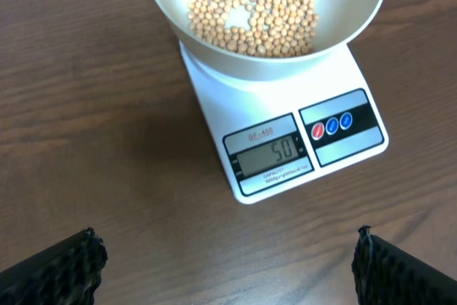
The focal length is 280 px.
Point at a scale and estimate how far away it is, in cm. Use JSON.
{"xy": [295, 126], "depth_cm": 24.4}
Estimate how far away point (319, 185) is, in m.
0.252
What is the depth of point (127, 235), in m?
0.235
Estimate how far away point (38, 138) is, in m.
0.250
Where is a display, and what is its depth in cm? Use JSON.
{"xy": [275, 152], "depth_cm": 24.0}
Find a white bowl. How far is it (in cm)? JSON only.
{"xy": [346, 15], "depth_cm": 21.8}
